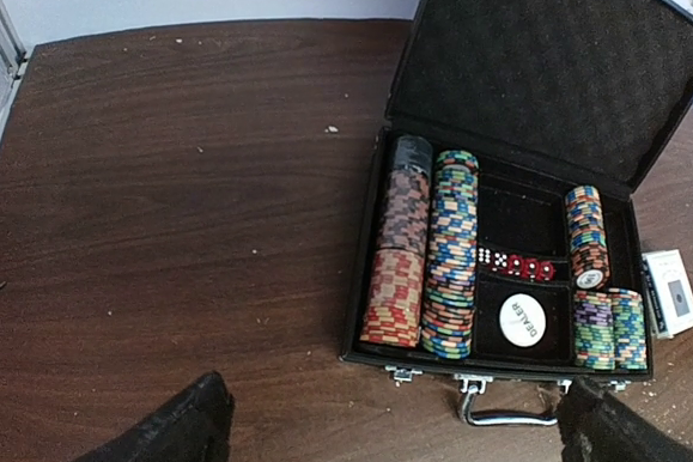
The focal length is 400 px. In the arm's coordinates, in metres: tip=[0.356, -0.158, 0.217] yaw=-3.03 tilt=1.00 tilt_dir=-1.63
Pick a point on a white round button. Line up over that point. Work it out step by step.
White round button: at (522, 315)
Spot straight below the gripper: (324, 410)
Gap right in the picture ~ 0.165 m
Gap up in the picture ~ 0.080 m
Picture right, in the arm's axes = (cos(yaw), sin(yaw)) = (cos(-3.03), sin(-3.03)) = (-0.994, -0.111)
Picture up, in the arm's axes = (-sin(yaw), cos(yaw)) = (0.111, -0.994)
Move = gap right * picture right + gap up * picture up = 0.165 * (-0.994, -0.111) + 0.080 * (0.111, -0.994) = (-0.155, -0.098) m
Goal = tip + move = (0.356, -0.158) + (-0.155, -0.098) = (0.201, -0.256) m
Length of the move = sqrt((-0.155)**2 + (-0.098)**2) = 0.183 m
Lined up before the move (within 0.02 m)? 0.183 >= 0.02, so no
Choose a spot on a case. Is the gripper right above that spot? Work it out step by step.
Case: at (546, 64)
Spot straight below the gripper: (324, 410)
Gap right in the picture ~ 0.160 m
Gap up in the picture ~ 0.270 m
Picture right, in the arm's axes = (cos(yaw), sin(yaw)) = (cos(-3.03), sin(-3.03)) = (-0.994, -0.111)
Picture up, in the arm's axes = (-sin(yaw), cos(yaw)) = (0.111, -0.994)
Move = gap right * picture right + gap up * picture up = 0.160 * (-0.994, -0.111) + 0.270 * (0.111, -0.994) = (-0.129, -0.286) m
Goal = tip + move = (0.356, -0.158) + (-0.129, -0.286) = (0.227, -0.444) m
Length of the move = sqrt((-0.129)**2 + (-0.286)**2) = 0.314 m
Lined up (within 0.02 m)? 0.314 >= 0.02, so no
